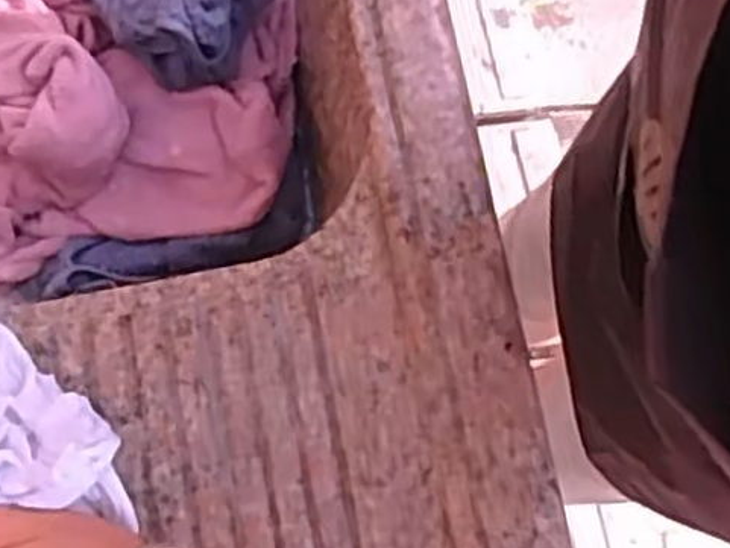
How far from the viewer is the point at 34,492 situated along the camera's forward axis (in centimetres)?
44.7

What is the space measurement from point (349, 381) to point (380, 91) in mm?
145

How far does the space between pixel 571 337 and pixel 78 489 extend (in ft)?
1.464

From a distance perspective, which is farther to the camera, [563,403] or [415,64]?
[563,403]

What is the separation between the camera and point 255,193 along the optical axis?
2.004ft

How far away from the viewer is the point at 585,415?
31.42 inches

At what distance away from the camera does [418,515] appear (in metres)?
0.486

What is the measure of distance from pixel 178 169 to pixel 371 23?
0.517ft

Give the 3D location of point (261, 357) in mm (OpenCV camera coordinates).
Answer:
(-52, 41, 509)

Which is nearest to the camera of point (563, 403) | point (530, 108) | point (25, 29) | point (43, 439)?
point (43, 439)

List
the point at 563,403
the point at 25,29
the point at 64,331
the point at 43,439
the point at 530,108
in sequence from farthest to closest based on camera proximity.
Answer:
the point at 530,108 > the point at 563,403 > the point at 25,29 > the point at 64,331 > the point at 43,439

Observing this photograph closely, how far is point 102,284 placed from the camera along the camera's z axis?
1.985 ft

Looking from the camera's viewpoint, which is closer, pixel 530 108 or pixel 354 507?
pixel 354 507

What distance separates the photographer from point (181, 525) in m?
0.492

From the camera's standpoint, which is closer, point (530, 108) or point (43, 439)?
point (43, 439)

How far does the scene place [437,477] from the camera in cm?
48.5

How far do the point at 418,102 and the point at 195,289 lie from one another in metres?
0.145

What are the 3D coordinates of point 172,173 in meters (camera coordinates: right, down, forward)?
(-0.118, -0.062, 0.618)

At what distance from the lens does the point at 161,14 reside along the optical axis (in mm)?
550

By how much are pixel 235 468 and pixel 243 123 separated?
0.213m

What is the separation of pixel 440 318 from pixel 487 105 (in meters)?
0.926

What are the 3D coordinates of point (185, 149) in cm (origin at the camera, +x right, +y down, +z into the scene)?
(-10.8, -7.6, 60.9)

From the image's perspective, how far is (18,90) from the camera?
0.564 meters
